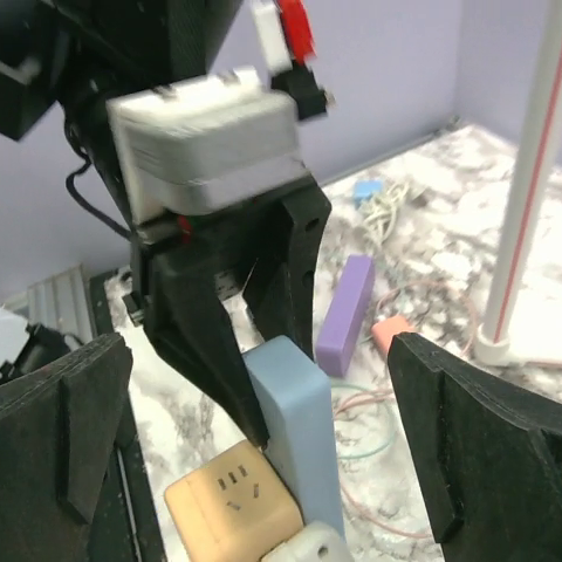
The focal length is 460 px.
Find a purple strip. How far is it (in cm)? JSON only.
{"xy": [341, 328], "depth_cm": 51.6}
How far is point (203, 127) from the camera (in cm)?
11.8
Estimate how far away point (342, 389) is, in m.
0.522
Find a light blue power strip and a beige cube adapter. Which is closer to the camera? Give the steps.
Light blue power strip: pixel (292, 386), depth: about 20.2 cm
Beige cube adapter: pixel (232, 508), depth: about 23.5 cm
Depths: 20.2 < 23.5
Closer: light blue power strip
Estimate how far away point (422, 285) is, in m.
0.602
